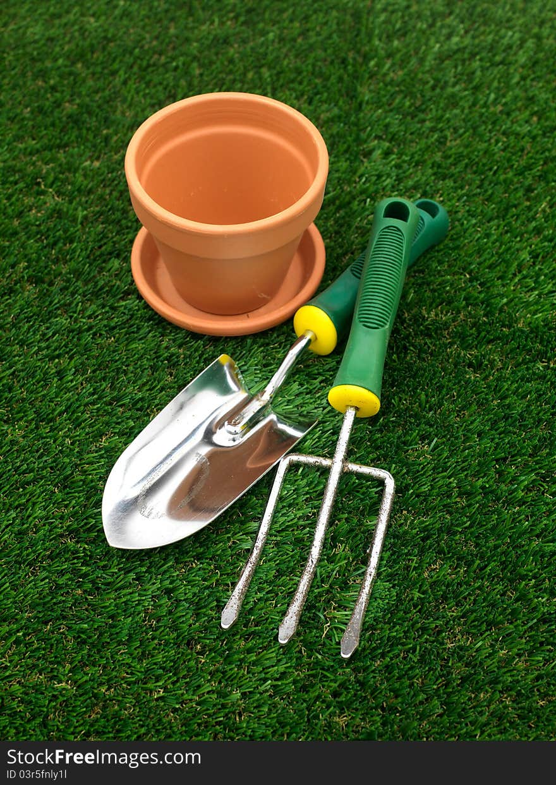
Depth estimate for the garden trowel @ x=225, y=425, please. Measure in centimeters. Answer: Depth: 57.5 centimeters.
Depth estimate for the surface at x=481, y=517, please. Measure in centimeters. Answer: Depth: 55.7 centimeters.
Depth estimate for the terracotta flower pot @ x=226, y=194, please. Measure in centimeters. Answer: Depth: 61.5 centimeters.
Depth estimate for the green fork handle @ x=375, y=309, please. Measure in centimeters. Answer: Depth: 55.3 centimeters.
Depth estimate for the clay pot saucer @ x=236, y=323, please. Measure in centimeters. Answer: Depth: 60.2 centimeters.
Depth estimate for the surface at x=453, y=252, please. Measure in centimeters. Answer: Depth: 64.4 centimeters.
